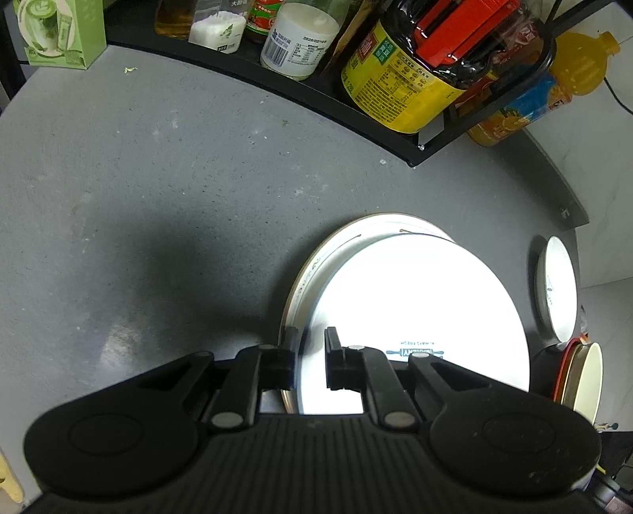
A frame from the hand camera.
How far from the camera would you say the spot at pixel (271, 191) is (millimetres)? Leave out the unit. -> 212
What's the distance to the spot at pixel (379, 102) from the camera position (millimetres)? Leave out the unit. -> 217
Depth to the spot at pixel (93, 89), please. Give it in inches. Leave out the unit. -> 6.5
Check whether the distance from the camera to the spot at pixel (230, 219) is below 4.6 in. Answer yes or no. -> no
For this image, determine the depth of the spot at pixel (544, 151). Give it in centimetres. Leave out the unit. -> 39.3
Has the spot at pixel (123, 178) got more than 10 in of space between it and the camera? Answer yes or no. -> no
